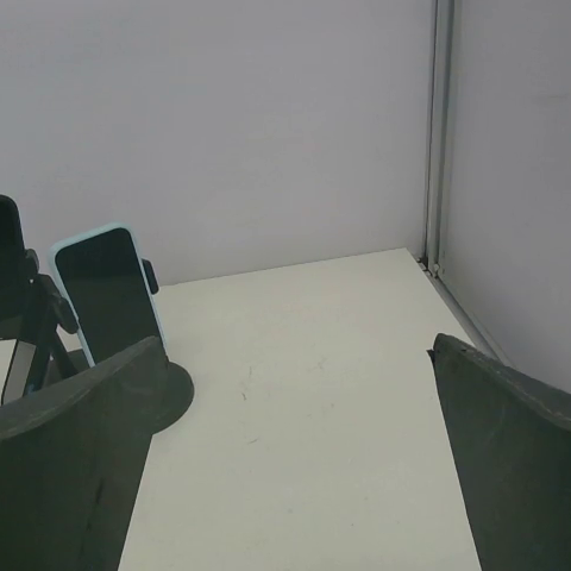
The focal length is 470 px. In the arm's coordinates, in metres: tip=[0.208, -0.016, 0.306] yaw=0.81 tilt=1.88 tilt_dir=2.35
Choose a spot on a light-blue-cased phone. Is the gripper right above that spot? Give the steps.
Light-blue-cased phone: at (111, 294)
Spot straight below the gripper: below the image
Offset right in the image ≈ -0.186 m
Offset up in the image ≈ 0.234 m
Image right, in the arm's axes = (cos(yaw), sin(yaw)) = (cos(0.81), sin(0.81)) = (0.689, 0.724)
Image up, in the arm's axes = (-sin(yaw), cos(yaw)) = (-0.724, 0.689)
Move = offset right * image right + offset up * image up = -0.186 * (0.689, 0.724) + 0.234 * (-0.724, 0.689) = (-0.298, 0.027) m
Goal = tip + move = (0.208, -0.016) + (-0.298, 0.027) = (-0.090, 0.011) m
Length of the move = sqrt((-0.298)^2 + 0.027^2) = 0.299 m
Lined up (within 0.02 m)? 0.299 >= 0.02, so no
